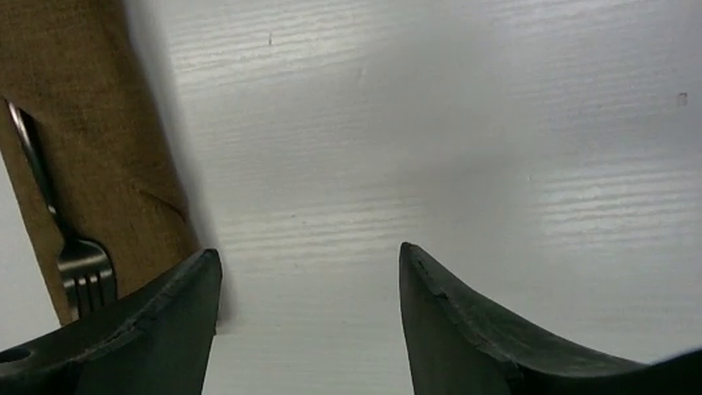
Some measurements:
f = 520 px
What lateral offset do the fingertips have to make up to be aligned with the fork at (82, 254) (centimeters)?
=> 12 cm to the left
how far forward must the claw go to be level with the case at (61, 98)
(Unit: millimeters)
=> around 97 mm
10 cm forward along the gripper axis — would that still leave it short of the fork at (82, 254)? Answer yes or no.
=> no
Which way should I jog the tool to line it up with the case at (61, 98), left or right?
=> left
